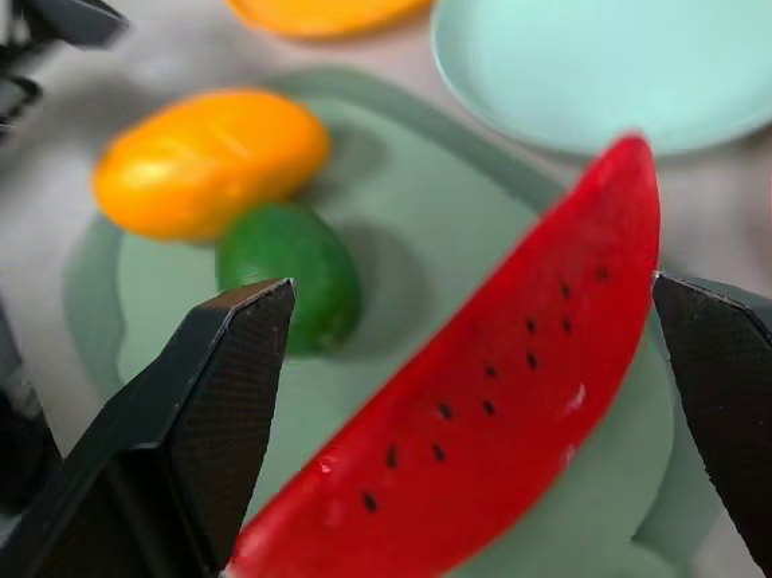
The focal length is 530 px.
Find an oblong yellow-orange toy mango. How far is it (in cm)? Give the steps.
Position in the image: (219, 154)
Edge pixels: (110, 219), (303, 107)
Size in the image = √((303 - 110)² + (219 - 107)²) = 223 px
True size ≈ 10.1 cm
Depth = focal length · true size / size in the image = 530 · 10.1 / 223 = 24.0 cm
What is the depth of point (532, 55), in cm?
27.8
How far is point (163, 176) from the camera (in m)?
0.230
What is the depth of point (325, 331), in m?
0.204
